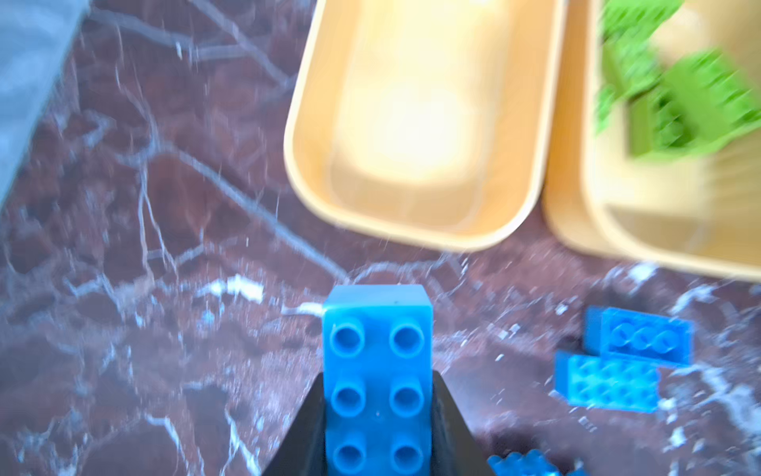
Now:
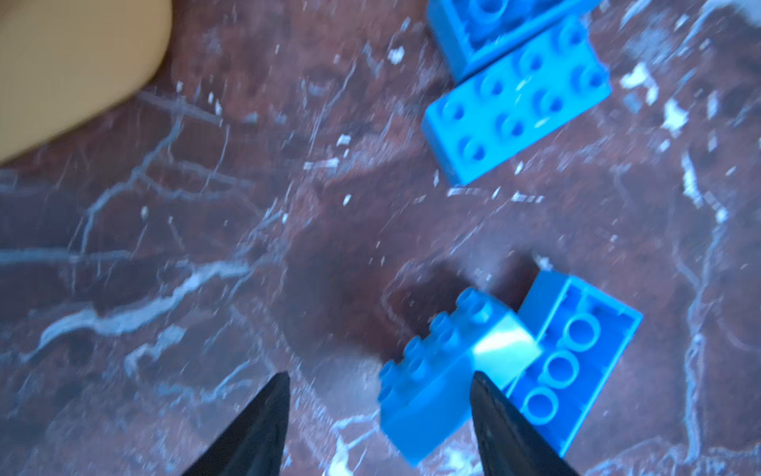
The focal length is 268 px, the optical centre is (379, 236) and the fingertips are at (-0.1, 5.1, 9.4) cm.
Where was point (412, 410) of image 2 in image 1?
out of view
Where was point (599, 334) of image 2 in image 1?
out of view
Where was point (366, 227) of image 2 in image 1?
[500, 377]
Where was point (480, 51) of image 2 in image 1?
[610, 352]
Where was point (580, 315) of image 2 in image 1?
out of view
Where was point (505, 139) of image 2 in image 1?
[599, 399]
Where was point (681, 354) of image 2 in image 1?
out of view
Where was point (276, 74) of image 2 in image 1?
[501, 274]
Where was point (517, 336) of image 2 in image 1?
out of view
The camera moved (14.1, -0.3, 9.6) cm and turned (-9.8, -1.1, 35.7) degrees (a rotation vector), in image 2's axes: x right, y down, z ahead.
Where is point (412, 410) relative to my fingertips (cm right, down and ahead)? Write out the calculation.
In image 1: out of view, so can't triangulate
Estimated depth: about 10.1 cm
Right of the camera: about 1.3 cm
Down from the camera: about 6.1 cm
Offset = (right, down, depth) - fingertips = (1.3, 6.1, 10.1) - (-0.1, 5.1, 9.4) = (1.4, 1.0, 0.7) cm
Between the fingers? maybe
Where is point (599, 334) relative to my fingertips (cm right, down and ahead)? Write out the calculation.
In image 1: out of view, so can't triangulate
Estimated depth: about 10.9 cm
Right of the camera: about 9.0 cm
Down from the camera: about 3.8 cm
Offset = (right, down, depth) - fingertips = (9.0, 3.8, 10.9) - (-0.1, 5.1, 9.4) = (9.1, -1.3, 1.5) cm
Between the fingers? no
